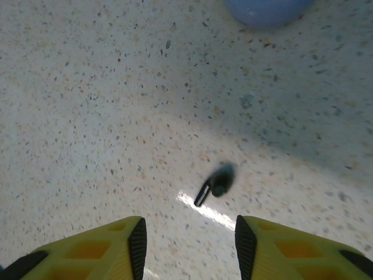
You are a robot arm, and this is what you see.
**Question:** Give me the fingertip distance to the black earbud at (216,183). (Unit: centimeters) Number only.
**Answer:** 4.7

